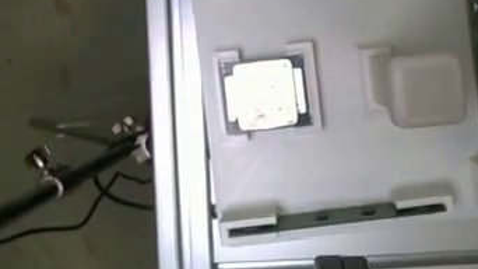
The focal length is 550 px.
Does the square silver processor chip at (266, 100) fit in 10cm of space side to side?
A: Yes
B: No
A
